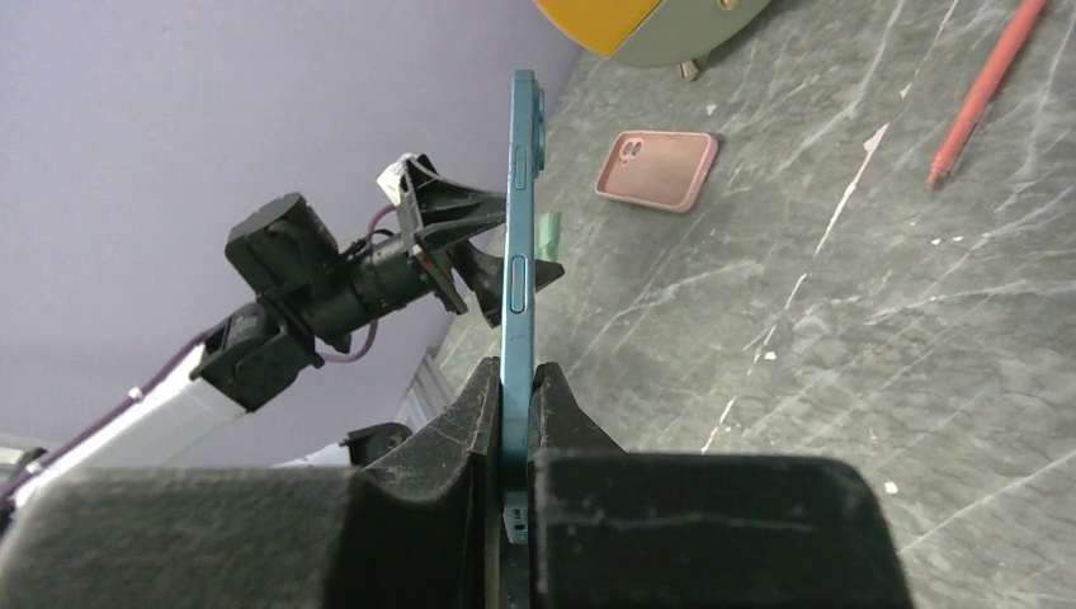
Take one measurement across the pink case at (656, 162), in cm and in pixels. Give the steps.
Real size ≈ 8.0 cm
Edge pixels: (648, 206), (663, 132)
Apparent size = √((663 - 648)² + (206 - 132)²) = 76 px
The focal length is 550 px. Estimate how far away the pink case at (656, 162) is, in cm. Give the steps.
Distance from the camera = focal length × real size / apparent size = 550 × 8.0 / 76 = 57.9 cm
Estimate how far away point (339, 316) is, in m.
0.443
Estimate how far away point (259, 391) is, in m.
0.442
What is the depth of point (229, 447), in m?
0.786
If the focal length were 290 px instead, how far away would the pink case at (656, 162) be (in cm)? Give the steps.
Distance from the camera = focal length × real size / apparent size = 290 × 8.0 / 76 = 30.5 cm
